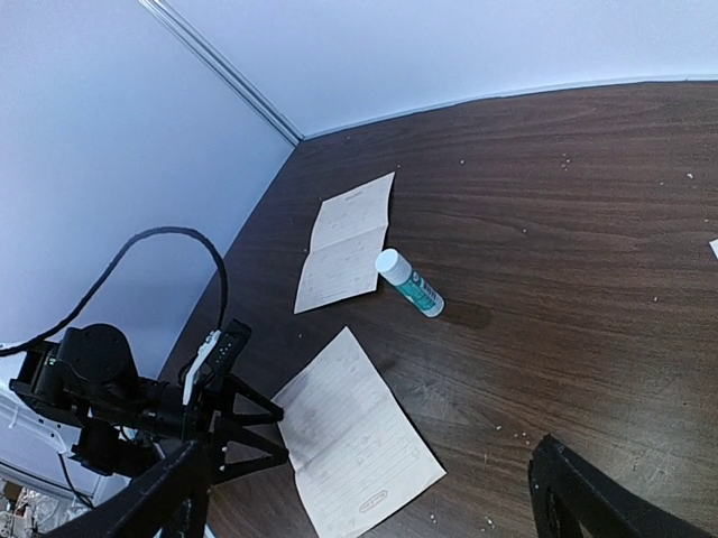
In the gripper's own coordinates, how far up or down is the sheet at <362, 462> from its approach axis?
The gripper should go 20.9 cm down.

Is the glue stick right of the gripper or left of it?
Confirmed: right.

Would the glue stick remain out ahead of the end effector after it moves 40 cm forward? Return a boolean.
false

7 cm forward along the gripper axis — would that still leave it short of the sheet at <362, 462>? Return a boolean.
true

